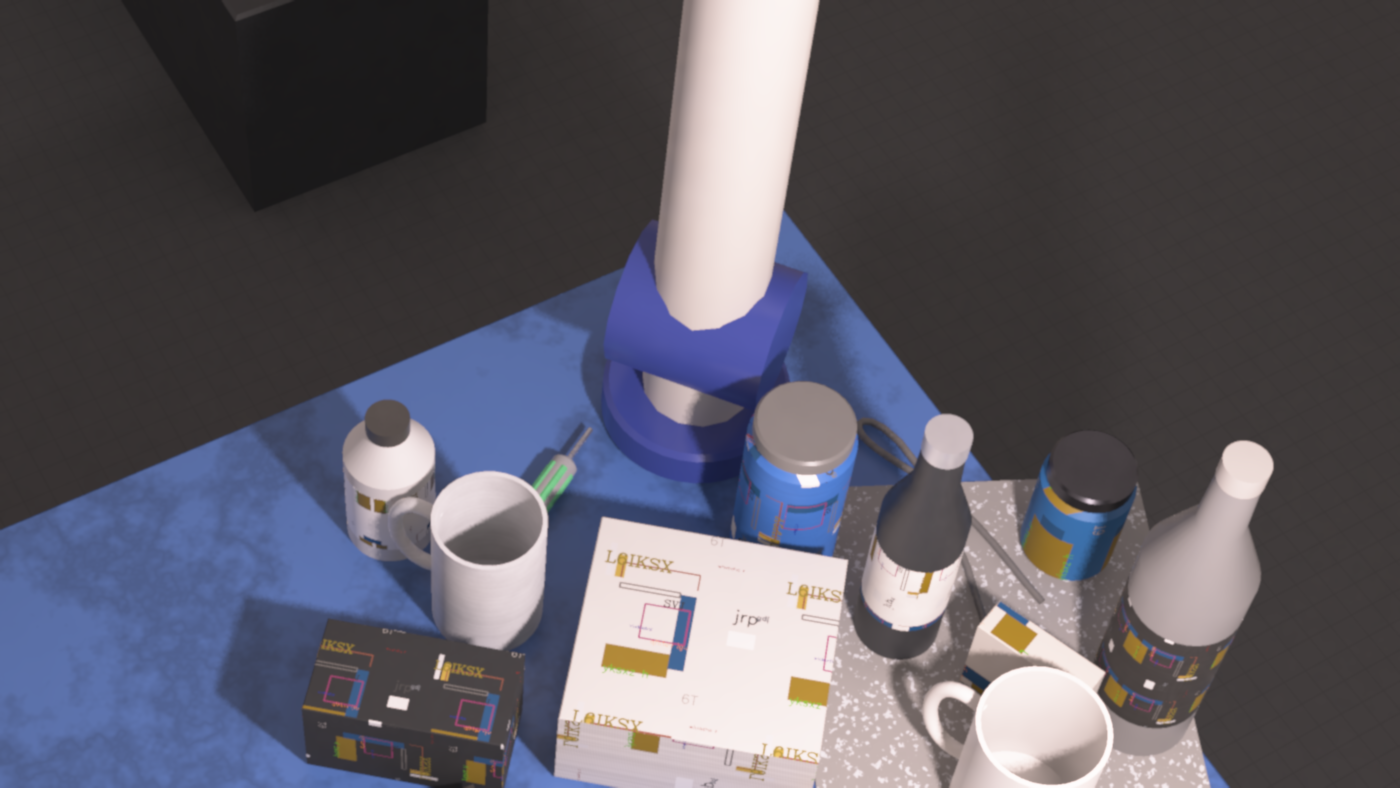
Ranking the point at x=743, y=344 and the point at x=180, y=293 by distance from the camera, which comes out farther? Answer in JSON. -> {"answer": "point at x=180, y=293"}
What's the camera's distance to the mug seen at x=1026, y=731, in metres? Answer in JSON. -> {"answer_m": 1.67}
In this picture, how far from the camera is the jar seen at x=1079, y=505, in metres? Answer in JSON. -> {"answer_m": 1.70}
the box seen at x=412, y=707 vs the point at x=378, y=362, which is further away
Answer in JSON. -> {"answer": "point at x=378, y=362"}
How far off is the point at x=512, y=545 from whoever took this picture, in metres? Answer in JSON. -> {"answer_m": 1.73}
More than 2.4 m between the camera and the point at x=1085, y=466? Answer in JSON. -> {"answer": false}
